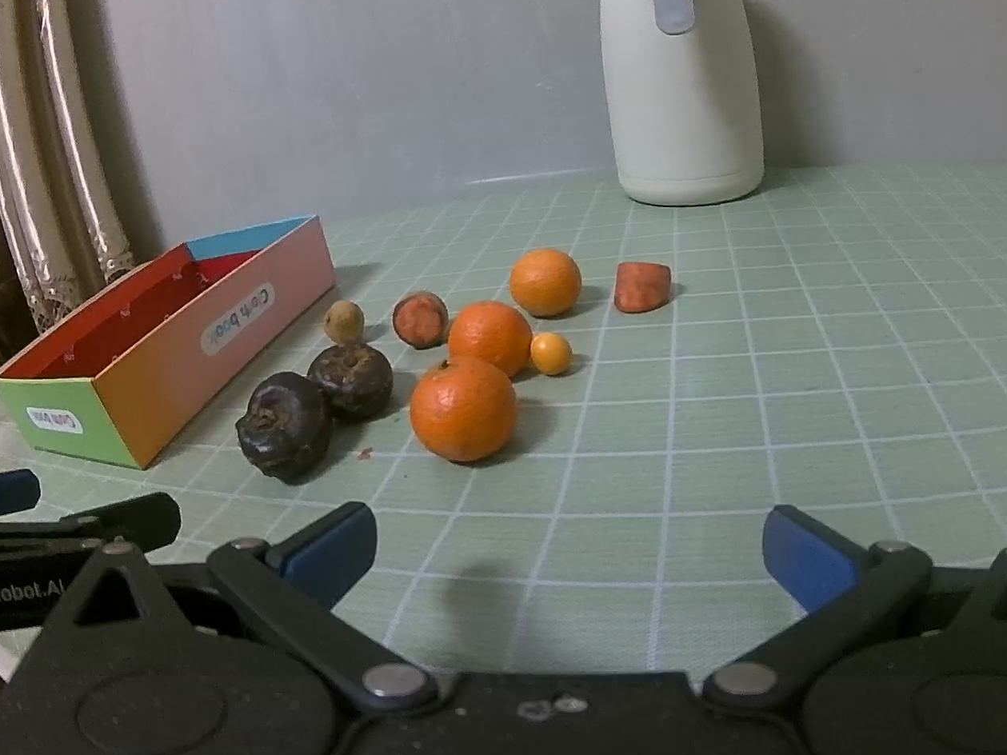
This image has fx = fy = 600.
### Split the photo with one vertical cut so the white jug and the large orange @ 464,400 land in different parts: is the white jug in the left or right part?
Right

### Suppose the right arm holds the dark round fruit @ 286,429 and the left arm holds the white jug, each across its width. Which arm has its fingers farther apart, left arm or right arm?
Left arm

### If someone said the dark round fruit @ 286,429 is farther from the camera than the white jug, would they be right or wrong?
Wrong

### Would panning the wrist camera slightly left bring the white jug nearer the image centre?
No

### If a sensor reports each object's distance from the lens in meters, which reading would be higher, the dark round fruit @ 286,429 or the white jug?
The white jug

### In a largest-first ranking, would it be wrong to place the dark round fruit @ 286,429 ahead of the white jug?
Yes

